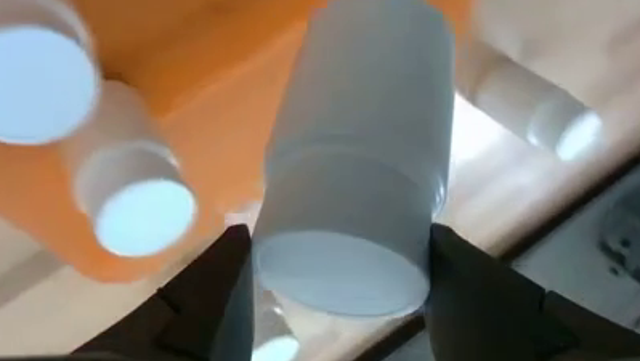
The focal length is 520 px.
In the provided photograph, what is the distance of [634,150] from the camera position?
1.940ft

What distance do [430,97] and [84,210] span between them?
0.422ft

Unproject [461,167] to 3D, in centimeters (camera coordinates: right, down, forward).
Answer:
(11.1, -1.0, 42.0)

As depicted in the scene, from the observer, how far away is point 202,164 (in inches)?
10.92

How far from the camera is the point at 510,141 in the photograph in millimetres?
437

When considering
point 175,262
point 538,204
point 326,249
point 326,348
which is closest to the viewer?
point 326,249

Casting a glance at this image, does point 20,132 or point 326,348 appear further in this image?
point 326,348

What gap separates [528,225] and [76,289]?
1.477ft

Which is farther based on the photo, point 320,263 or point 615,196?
point 615,196

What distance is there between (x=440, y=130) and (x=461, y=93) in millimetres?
260

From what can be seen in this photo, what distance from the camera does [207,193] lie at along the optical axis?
11.49 inches

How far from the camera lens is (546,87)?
1.125 ft

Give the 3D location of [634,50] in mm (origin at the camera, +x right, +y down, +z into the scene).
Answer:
(270, -112, 456)

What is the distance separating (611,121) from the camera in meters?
0.52

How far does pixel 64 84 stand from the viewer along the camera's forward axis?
139 millimetres

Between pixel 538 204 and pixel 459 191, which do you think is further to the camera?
pixel 538 204

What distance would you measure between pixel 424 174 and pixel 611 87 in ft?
1.47

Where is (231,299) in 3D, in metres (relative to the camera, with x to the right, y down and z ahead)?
(-0.013, 0.017, 0.077)

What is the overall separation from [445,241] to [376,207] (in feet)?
0.05

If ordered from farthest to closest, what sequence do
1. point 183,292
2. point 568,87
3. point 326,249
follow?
point 568,87 → point 326,249 → point 183,292

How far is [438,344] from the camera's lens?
9.7 cm

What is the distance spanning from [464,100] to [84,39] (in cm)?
28.2

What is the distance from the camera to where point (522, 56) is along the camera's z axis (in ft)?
1.23
